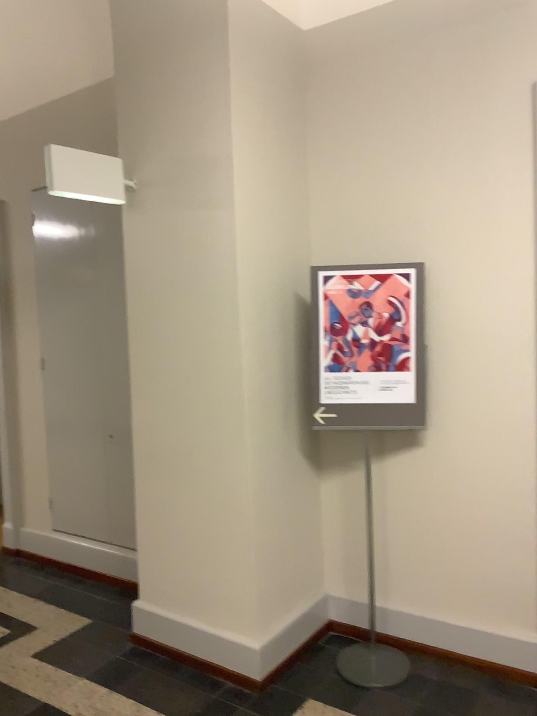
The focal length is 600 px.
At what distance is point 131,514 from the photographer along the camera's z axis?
11.9 ft

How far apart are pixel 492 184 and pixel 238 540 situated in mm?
1871

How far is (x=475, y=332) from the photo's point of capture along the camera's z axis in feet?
8.54

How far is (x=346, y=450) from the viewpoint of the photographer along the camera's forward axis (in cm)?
299

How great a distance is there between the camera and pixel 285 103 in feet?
9.18

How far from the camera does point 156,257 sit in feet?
9.09

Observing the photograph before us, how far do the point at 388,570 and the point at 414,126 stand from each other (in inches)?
82.5

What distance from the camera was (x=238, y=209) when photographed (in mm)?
2508

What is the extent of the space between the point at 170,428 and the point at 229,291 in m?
0.74

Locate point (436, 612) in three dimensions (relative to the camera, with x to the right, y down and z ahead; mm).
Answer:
(783, 1216, 2771)

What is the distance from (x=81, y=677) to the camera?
271cm

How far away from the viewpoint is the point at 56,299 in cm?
397

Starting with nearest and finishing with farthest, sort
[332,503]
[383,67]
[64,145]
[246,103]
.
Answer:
[246,103] → [383,67] → [332,503] → [64,145]

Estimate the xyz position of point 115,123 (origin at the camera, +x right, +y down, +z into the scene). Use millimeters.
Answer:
(-889, -1323, 3482)

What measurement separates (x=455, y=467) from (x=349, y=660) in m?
1.02

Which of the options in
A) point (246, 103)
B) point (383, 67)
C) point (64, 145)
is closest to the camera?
point (246, 103)

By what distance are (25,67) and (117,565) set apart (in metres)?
3.31

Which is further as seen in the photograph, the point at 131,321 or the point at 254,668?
the point at 131,321

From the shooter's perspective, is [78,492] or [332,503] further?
[78,492]

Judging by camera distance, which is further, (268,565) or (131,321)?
(131,321)

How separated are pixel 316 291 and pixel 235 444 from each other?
0.77 m

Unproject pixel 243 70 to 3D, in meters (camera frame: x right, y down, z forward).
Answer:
(-0.10, -1.18, 2.51)

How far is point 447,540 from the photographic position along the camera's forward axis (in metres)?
2.73
